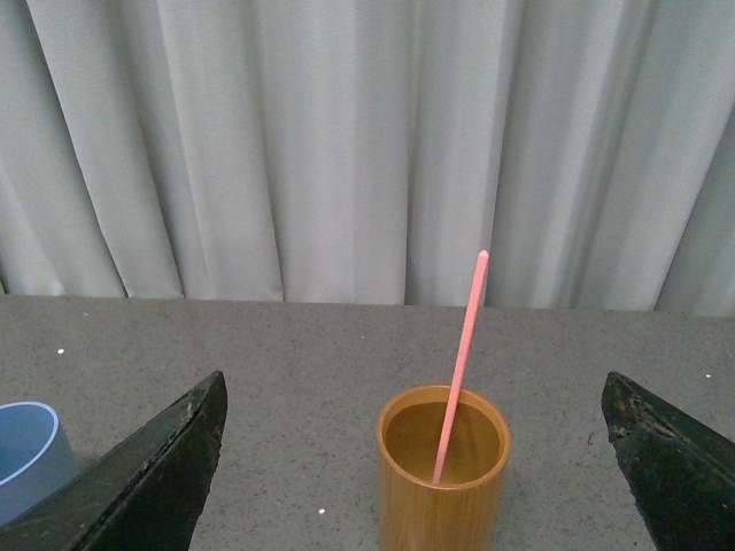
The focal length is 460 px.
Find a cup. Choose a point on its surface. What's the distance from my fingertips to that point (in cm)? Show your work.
Where the fingertips would meet: pixel (403, 383), depth ≈ 10.0 cm
Cup: pixel (448, 515), depth ≈ 26.5 cm
Forward = object depth − fingertip depth = 26.5 − 10.0 = 16.5 cm
Right of the fingertips ≈ 3.9 cm
Down from the fingertips ≈ 11.4 cm
Straight-line distance = √(forward² + right² + down²) = √(16.5² + 3.9² + 11.4²) = 20.4 cm
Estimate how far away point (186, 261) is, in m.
0.633
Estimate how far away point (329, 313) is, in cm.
61.7
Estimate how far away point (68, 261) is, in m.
0.625
